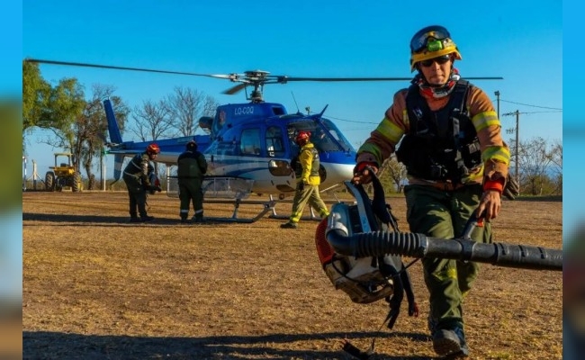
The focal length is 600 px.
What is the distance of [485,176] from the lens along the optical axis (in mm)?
3023

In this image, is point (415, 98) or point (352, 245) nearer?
point (352, 245)

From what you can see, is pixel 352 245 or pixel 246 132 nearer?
pixel 352 245

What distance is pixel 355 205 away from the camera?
296cm

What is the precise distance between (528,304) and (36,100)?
3576 centimetres

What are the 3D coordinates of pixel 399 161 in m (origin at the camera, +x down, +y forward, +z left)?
(-0.11, 3.68, -0.65)

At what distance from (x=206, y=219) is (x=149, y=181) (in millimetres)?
1494

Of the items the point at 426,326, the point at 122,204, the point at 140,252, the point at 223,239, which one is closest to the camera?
the point at 426,326

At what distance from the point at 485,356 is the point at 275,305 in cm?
178

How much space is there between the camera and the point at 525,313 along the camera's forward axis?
4.39m

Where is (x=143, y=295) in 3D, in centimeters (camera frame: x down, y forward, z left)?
(98, 508, 126)

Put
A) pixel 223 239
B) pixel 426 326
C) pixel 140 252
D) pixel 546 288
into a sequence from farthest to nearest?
pixel 223 239 > pixel 140 252 > pixel 546 288 > pixel 426 326

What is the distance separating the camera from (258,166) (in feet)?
42.8

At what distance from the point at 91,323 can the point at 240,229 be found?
23.3ft

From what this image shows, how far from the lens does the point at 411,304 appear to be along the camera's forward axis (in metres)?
2.98

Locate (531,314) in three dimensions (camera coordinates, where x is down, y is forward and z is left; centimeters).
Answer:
(98, 436, -174)

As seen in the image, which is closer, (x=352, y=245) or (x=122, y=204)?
(x=352, y=245)

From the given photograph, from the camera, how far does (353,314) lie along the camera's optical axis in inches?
173

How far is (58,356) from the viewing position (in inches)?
133

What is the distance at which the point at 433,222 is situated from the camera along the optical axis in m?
3.27

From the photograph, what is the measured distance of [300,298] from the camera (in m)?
4.95

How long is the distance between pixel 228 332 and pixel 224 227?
779 centimetres

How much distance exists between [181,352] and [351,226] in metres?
1.41
